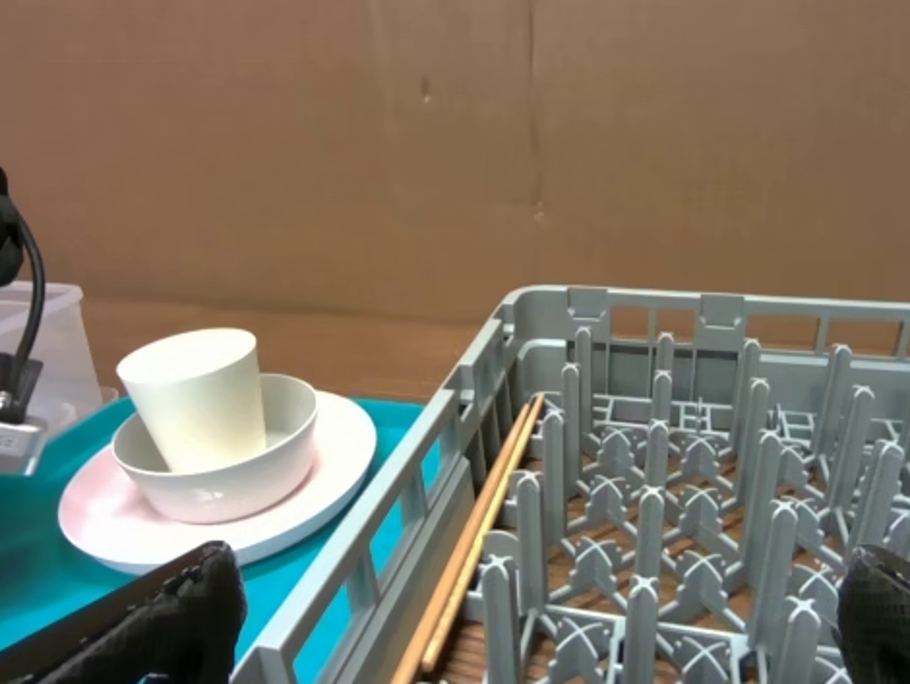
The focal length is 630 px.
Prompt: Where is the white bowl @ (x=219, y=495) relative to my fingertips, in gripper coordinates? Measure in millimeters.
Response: The hand-frame displacement from the fingertips to the white bowl @ (x=219, y=495) is 183 mm to the left, 153 mm down and 215 mm forward.

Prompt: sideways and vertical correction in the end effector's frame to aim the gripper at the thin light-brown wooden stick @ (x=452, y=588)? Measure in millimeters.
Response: It's 42 mm to the left and 158 mm down in the gripper's frame.

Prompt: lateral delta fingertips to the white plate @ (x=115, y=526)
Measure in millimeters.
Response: I'd say 250 mm to the left.

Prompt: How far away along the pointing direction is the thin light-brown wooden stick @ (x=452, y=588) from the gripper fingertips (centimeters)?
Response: Something like 15.2 cm.

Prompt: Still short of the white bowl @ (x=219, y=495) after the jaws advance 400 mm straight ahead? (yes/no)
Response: no

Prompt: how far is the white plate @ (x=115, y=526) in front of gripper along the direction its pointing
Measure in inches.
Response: Approx. 8.4 in.

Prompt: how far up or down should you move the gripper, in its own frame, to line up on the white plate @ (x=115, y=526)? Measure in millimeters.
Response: For the arm to point straight at the white plate @ (x=115, y=526), its up/down shift in the gripper's frame is 176 mm down.

